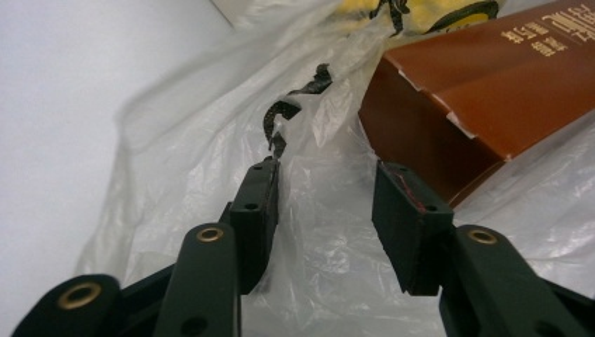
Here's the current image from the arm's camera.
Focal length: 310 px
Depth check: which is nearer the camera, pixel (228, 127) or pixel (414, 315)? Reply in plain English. For pixel (228, 127) versus pixel (414, 315), closer to the camera is pixel (414, 315).
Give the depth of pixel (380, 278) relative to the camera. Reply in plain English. Pixel (380, 278) lies at roughly 9.9 centimeters from the camera.
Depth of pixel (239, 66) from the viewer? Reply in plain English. The distance between the camera and pixel (239, 66) comes out to 18.4 centimeters.
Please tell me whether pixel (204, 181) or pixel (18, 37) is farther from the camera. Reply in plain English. Ranking pixel (204, 181) and pixel (18, 37) by depth, the farther comes out as pixel (18, 37).
